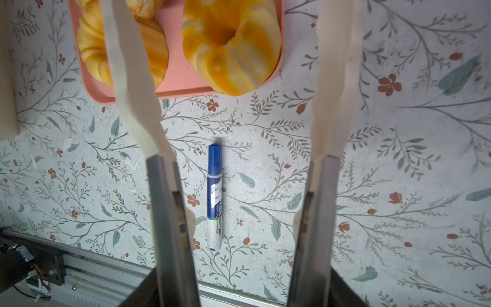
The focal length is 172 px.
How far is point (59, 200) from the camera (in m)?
0.310
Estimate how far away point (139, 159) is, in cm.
24.8
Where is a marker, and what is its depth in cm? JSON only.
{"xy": [215, 196], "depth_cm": 20.6}
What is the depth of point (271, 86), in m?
0.186
